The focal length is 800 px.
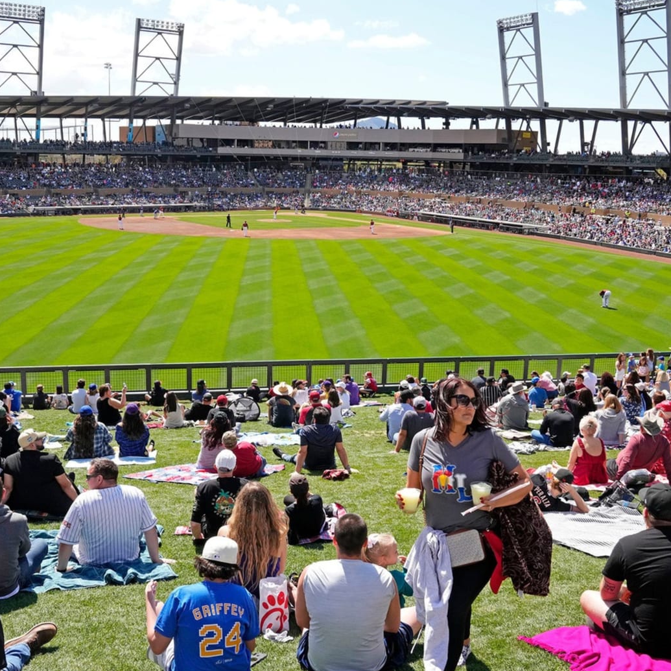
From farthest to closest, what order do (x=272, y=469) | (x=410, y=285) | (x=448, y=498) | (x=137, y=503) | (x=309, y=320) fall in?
(x=410, y=285) > (x=309, y=320) > (x=272, y=469) > (x=137, y=503) > (x=448, y=498)

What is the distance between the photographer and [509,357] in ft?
77.7

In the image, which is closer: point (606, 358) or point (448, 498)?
point (448, 498)

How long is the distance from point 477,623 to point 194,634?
2503 millimetres

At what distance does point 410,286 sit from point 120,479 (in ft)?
102

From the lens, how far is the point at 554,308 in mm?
37978

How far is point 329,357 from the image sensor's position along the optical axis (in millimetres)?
28713

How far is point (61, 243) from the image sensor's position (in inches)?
2105

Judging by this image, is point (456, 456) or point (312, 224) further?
point (312, 224)

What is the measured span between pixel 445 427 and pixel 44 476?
5473 mm

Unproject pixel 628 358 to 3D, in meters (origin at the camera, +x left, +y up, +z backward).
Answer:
(-8.94, -0.70, -24.64)

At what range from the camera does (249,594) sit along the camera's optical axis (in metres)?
5.55

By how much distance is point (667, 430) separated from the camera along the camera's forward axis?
36.9 ft

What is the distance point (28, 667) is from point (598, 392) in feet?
50.8

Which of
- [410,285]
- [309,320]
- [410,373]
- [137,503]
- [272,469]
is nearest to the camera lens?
[137,503]

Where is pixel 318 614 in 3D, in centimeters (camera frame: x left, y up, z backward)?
(12, -194, -554)

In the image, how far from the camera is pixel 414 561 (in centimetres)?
550

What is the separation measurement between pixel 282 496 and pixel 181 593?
202 inches

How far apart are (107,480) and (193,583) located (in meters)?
1.27

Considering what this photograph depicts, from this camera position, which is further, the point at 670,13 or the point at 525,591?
the point at 670,13

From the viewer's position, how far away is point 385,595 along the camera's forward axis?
5.50 metres

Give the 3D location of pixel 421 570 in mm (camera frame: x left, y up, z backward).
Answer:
(-575, -1578, -5363)

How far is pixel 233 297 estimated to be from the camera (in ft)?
123
